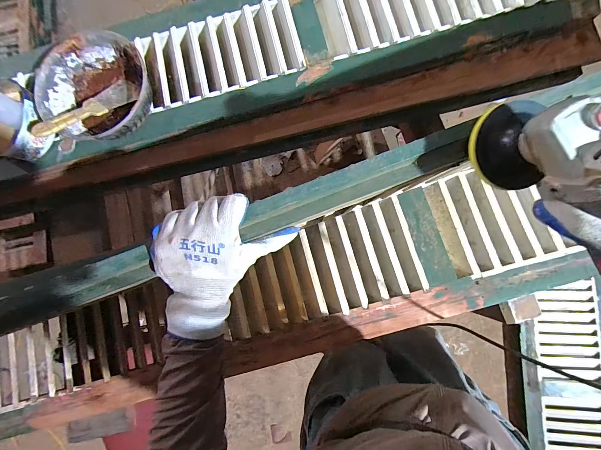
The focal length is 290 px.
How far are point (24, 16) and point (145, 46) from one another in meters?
1.608

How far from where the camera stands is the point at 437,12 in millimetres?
585

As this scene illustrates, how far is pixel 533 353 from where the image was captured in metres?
1.146

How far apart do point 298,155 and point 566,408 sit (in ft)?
4.831

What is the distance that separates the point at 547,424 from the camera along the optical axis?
1.102 meters

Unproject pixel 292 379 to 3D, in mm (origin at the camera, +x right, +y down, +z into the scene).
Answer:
(-33, 662, 1255)

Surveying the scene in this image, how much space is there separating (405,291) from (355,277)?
0.103 meters

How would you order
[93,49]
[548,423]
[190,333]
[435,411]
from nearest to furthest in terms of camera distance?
[190,333] → [435,411] → [93,49] → [548,423]

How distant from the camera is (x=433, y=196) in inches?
25.04

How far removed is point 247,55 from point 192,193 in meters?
0.934

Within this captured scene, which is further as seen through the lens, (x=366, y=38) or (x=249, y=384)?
(x=249, y=384)

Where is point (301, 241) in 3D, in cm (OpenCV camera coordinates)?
(0.2, 3.5, 63.6)

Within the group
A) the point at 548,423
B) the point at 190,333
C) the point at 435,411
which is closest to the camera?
the point at 190,333

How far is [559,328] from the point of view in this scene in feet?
3.611

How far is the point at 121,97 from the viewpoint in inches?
22.95

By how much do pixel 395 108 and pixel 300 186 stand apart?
1.521 ft

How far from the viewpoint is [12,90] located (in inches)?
24.62

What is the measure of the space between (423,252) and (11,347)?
3.041 feet

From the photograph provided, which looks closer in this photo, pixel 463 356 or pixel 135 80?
pixel 135 80

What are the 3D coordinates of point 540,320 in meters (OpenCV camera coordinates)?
(0.934, 0.372, 1.141)

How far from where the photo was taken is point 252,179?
142.8 cm

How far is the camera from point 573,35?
1.925 ft

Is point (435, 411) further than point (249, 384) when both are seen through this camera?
No
